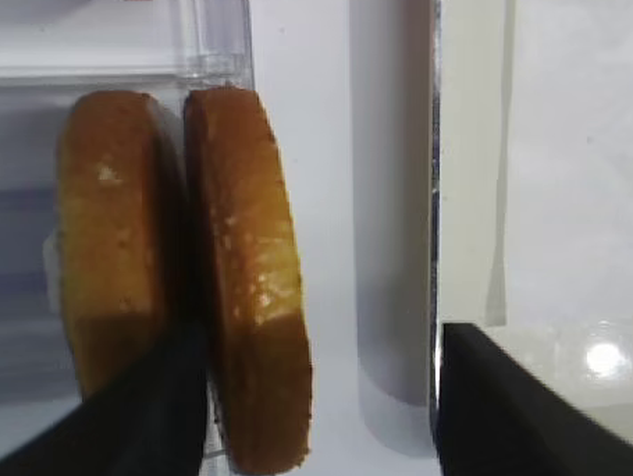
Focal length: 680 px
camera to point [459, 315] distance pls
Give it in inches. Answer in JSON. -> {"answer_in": 9.9}
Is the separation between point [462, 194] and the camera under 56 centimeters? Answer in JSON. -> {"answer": true}
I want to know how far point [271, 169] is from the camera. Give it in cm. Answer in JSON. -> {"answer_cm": 13.8}
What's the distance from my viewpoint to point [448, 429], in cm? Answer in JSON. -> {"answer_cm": 11.2}
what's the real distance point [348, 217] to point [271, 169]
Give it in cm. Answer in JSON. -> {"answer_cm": 10.2}
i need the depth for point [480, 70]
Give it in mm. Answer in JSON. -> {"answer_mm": 225}
